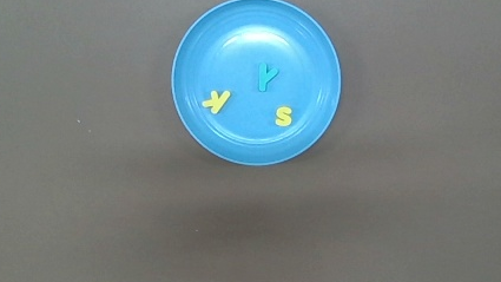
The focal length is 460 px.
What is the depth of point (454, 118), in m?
0.572
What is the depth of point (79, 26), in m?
0.547
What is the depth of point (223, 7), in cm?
52.5
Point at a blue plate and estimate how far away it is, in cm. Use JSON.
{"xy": [256, 76], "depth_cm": 55.4}
